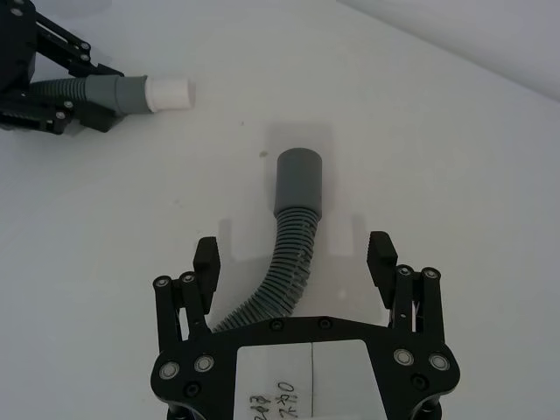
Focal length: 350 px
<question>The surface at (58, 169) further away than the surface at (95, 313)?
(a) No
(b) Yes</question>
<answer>b</answer>
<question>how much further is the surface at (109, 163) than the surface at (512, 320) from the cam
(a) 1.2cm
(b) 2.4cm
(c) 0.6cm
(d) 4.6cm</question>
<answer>d</answer>
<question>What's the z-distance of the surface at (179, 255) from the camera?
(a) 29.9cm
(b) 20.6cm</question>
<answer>b</answer>
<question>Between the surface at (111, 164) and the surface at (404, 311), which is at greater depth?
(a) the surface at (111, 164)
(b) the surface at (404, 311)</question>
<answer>a</answer>
